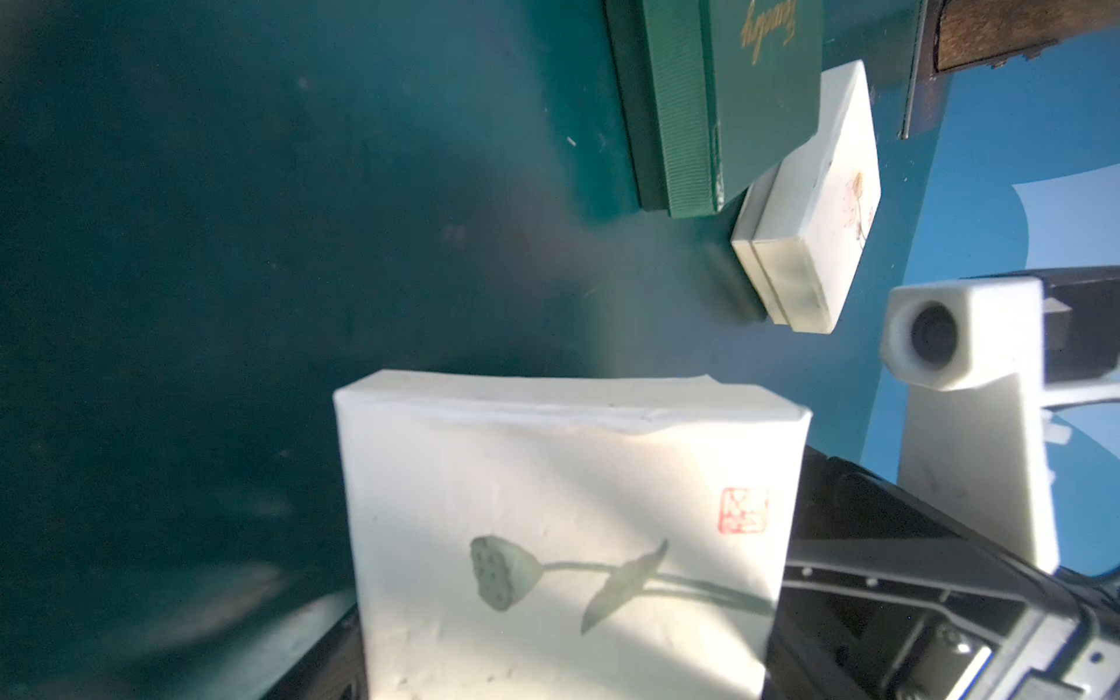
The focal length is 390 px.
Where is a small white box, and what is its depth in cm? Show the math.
Position in the image: (569, 516)
Edges: (350, 535), (788, 535)
Size in the image = 788 − 350 = 438 px
Physical size ≈ 7.9 cm
Distance from the camera = focal length × physical size / size in the image = 390 × 7.9 / 438 = 7.0 cm
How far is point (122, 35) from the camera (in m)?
0.063
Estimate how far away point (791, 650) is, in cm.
7.1
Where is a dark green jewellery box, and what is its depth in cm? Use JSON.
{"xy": [717, 64], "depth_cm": 11.0}
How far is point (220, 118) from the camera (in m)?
0.072
